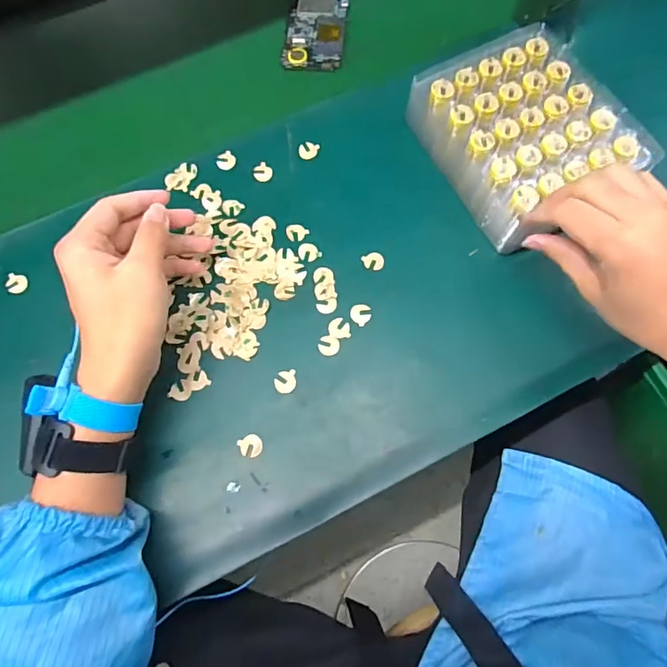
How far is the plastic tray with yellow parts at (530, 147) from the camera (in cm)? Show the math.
Endpoints: (412, 79), (524, 240)
True size: about 17.6 cm
Apparent size = sqrt((524 - 412)^2 + (240 - 79)^2) = 196 px
Focal length: about 490 px
Depth = focal length * true size / apparent size = 490 * 17.6 / 196 = 44.0 cm
